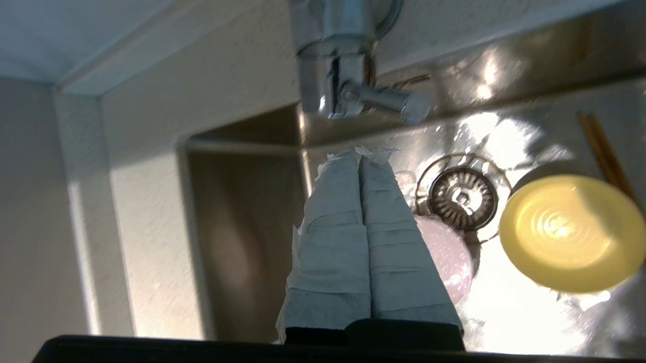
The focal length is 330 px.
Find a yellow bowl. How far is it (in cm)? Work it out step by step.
Position in the image: (570, 232)
Endpoints: (569, 293), (574, 175)
Span in the image = sqrt((574 - 569)^2 + (293 - 175)^2) = 118 px
Real span ≈ 12.6 cm
Distance from the camera = focal length * real span / span in the image = 330 * 12.6 / 118 = 35.2 cm
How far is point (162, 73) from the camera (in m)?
0.367
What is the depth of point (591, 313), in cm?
34.7
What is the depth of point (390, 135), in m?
0.457
